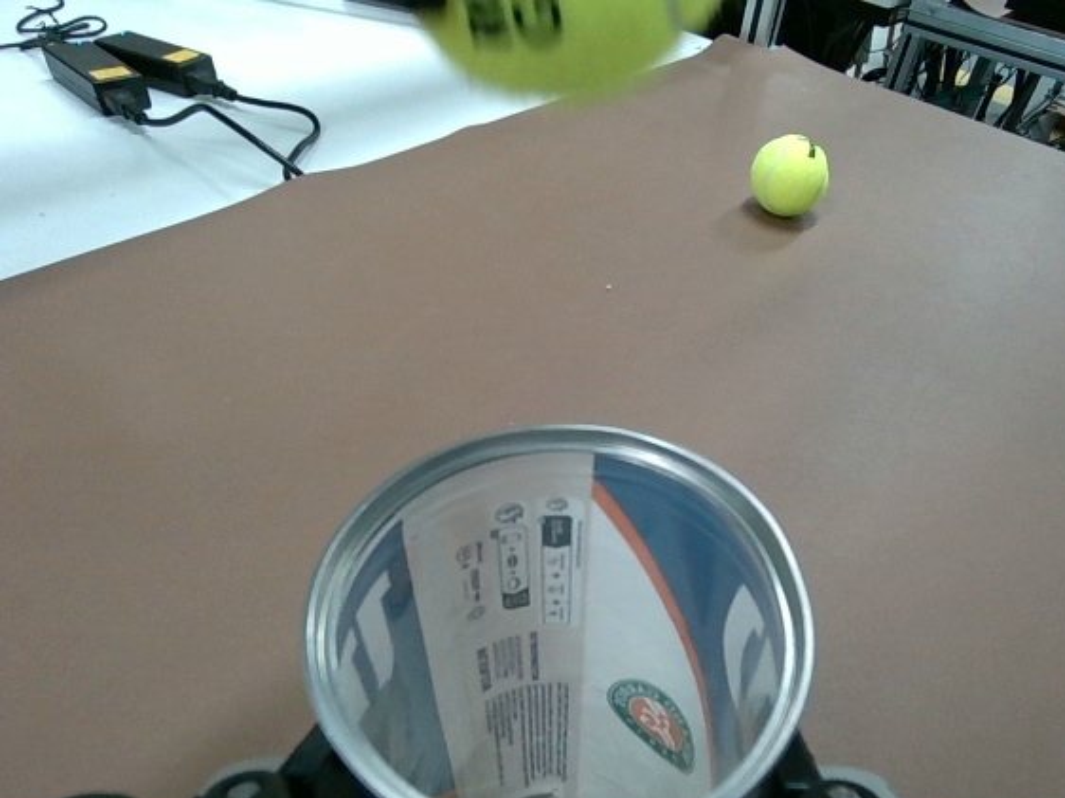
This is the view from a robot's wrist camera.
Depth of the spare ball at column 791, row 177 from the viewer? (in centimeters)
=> Maybe 61.7 cm.
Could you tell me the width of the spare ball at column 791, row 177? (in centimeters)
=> I'd say 6.6 cm.
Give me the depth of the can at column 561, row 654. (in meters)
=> Depth: 0.170 m.
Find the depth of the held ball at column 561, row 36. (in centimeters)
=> Estimated at 20.2 cm.
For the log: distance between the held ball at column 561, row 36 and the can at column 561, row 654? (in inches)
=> I get 6.5 in.
